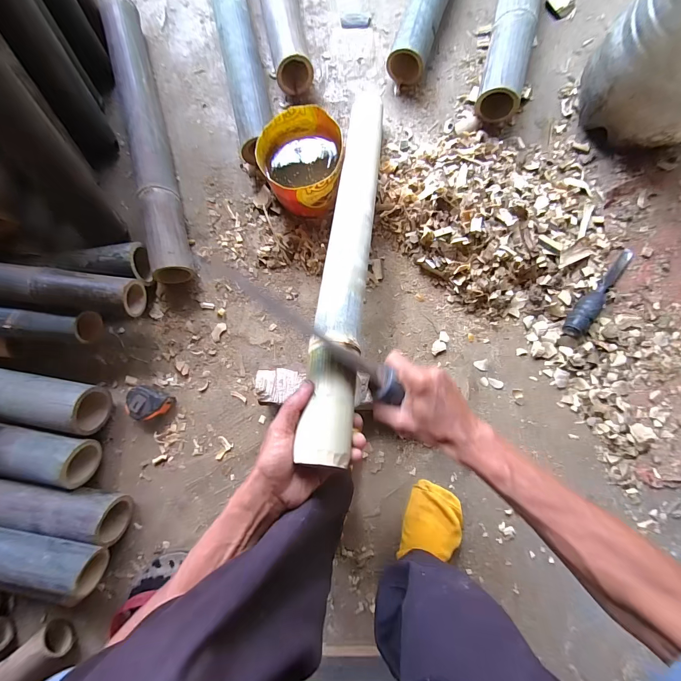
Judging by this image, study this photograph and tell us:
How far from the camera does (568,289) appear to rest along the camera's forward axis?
1.833 ft

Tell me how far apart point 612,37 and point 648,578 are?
2.410 ft

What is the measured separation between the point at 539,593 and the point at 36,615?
0.823 m

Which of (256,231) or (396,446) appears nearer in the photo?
(396,446)

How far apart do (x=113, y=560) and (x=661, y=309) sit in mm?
1024

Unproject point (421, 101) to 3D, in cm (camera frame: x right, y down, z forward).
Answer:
(16.1, -47.6, 63.9)

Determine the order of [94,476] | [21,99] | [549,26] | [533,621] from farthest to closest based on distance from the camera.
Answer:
[549,26] > [94,476] > [533,621] > [21,99]

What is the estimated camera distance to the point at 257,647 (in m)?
0.180

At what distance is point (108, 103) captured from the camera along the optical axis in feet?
2.096

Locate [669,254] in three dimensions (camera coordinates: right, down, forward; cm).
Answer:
(57.5, -15.0, 56.0)

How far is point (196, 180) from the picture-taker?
63.4cm

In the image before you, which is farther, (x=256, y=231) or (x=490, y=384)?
(x=256, y=231)

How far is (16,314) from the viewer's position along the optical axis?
51.3 cm

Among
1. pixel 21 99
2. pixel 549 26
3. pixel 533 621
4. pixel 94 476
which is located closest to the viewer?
pixel 21 99

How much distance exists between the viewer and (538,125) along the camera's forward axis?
2.017 ft

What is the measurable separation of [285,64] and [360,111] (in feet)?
0.533

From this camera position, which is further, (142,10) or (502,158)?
(142,10)

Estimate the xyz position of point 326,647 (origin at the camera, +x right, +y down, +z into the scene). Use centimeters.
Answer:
(-2.2, 48.4, 50.5)

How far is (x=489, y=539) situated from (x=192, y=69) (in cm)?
104.0

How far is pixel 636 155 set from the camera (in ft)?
1.933

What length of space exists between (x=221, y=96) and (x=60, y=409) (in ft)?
2.145

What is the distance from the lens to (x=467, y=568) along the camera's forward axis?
0.512m

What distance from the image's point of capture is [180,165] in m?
0.636
